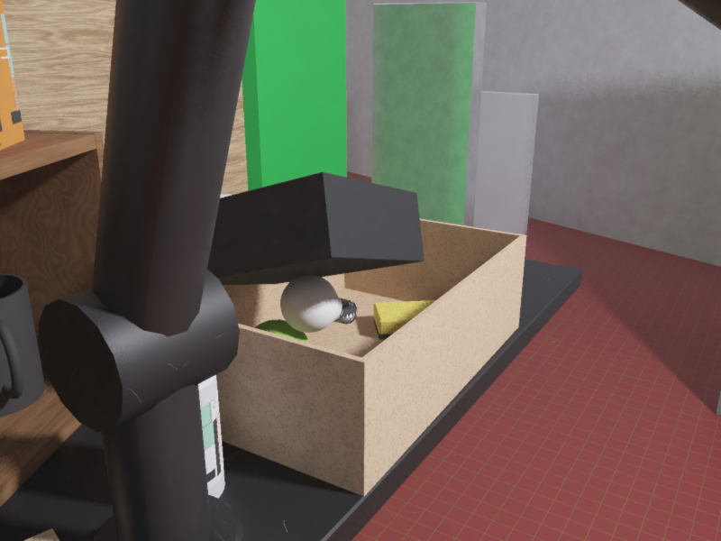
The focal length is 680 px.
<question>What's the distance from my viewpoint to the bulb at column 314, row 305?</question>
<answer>65.0 centimetres</answer>
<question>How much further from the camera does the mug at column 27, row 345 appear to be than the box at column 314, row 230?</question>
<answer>9.4 centimetres</answer>
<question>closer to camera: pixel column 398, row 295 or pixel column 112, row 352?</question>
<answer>Pixel column 112, row 352</answer>
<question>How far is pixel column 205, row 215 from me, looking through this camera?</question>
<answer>34.3 centimetres</answer>
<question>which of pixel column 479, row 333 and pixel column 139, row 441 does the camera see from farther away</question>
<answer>Pixel column 479, row 333</answer>
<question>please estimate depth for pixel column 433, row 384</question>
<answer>63.3 centimetres</answer>
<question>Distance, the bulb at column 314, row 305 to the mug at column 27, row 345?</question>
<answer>27.2 centimetres</answer>
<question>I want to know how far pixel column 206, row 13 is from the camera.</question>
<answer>28.3 centimetres</answer>
